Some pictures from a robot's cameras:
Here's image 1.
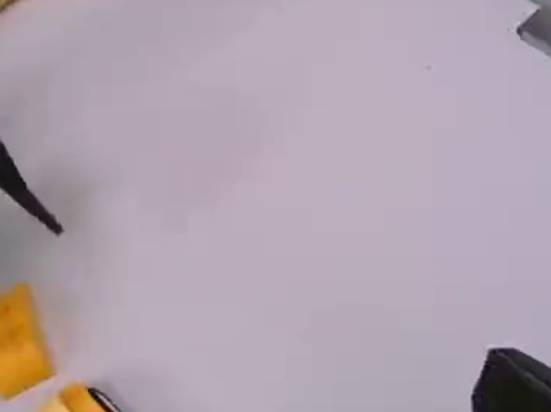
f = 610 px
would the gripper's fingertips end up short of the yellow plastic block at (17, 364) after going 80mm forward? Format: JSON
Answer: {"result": true}
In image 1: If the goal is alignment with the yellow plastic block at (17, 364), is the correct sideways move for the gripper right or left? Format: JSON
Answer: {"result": "left"}
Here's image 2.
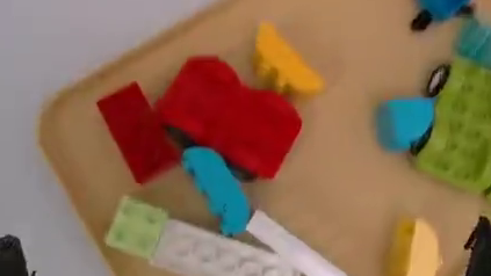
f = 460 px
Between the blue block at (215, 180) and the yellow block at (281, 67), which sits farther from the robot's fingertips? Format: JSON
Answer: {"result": "yellow block"}
